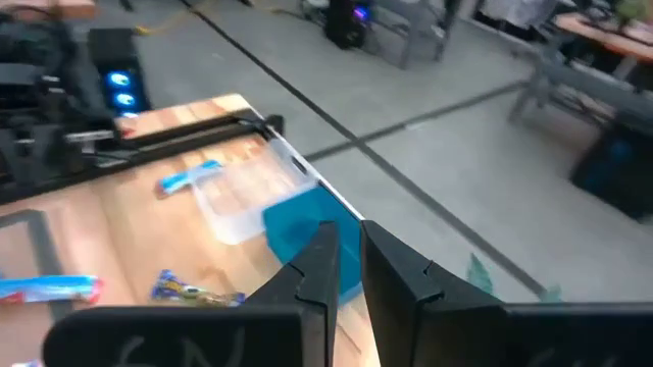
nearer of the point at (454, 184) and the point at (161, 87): The point at (454, 184)
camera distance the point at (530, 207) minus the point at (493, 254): 0.31 metres
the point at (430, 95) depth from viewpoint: 2.96 metres
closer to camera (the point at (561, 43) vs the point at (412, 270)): The point at (412, 270)
